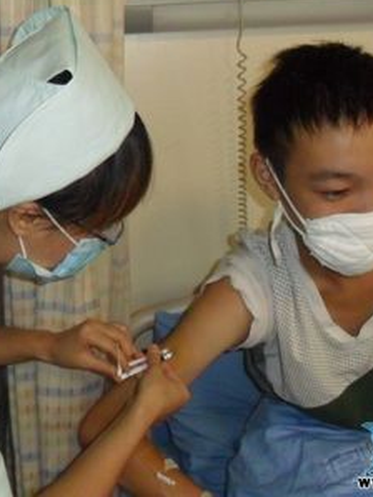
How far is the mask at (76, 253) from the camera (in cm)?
73.5
